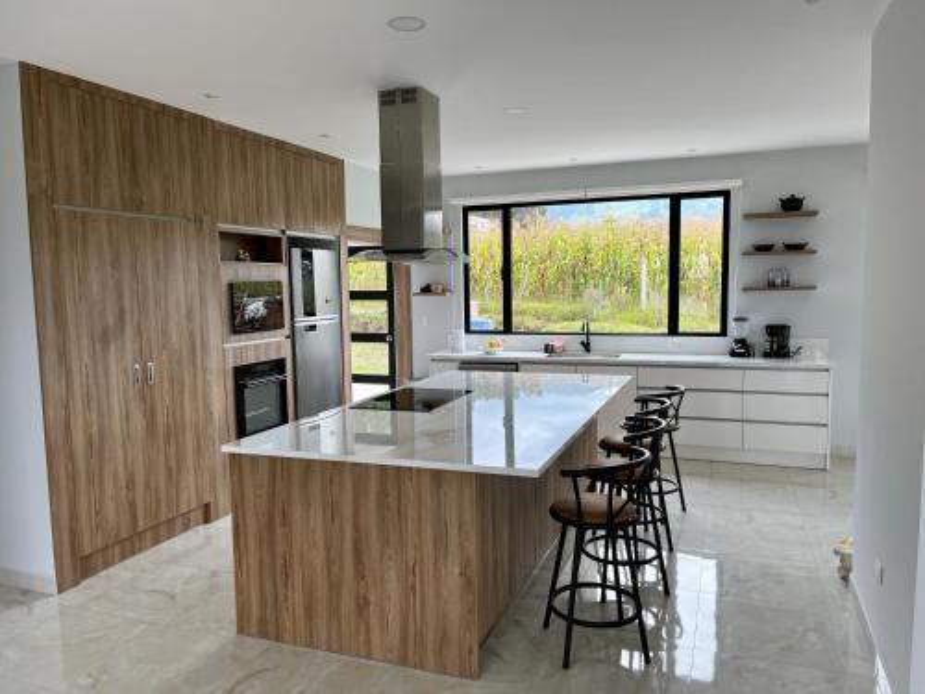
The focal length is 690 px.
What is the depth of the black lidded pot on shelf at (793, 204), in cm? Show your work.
Edge pixels: (778, 203), (804, 203)
Physical span ~ 22.9 cm
Apparent span = 804 - 778 = 26 px
Distance from the camera = focal length * physical span / apparent span = 690 * 22.9 / 26 = 607.7 cm
